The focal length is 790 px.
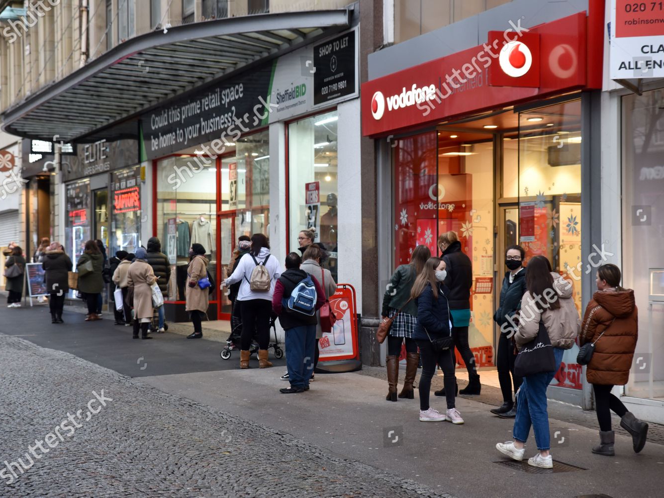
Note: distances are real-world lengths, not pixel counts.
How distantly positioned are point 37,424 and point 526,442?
4.49 m

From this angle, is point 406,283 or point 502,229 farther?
point 502,229

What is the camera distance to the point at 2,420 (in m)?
7.49

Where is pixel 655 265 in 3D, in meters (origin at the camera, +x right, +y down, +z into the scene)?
(3.33, 0.17, 8.17)

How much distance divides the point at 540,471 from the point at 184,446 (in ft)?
9.46

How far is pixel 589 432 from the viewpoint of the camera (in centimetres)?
745

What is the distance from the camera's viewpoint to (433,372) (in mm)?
7820

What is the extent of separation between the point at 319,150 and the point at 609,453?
26.0 ft

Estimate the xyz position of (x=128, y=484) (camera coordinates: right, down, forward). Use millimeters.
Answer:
(-1411, 1632, 5483)

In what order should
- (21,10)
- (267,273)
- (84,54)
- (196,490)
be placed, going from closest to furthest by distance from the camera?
(196,490)
(267,273)
(84,54)
(21,10)

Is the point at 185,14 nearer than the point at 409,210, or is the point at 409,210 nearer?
the point at 409,210

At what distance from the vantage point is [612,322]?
652 cm

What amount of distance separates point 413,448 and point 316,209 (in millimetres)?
7189

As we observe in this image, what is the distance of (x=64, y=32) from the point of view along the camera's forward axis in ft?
79.0

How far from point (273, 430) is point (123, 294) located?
958 centimetres

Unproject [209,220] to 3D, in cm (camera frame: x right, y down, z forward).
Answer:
(-276, -65, 1779)

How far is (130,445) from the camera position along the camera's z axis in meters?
6.59

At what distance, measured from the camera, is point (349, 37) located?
12220 mm

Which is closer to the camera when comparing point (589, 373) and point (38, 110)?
point (589, 373)

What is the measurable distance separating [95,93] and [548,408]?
13.2m

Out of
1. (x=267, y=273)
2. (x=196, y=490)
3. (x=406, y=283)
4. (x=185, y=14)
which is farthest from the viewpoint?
(x=185, y=14)

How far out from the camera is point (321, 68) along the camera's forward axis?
1283 cm

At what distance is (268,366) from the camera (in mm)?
11200
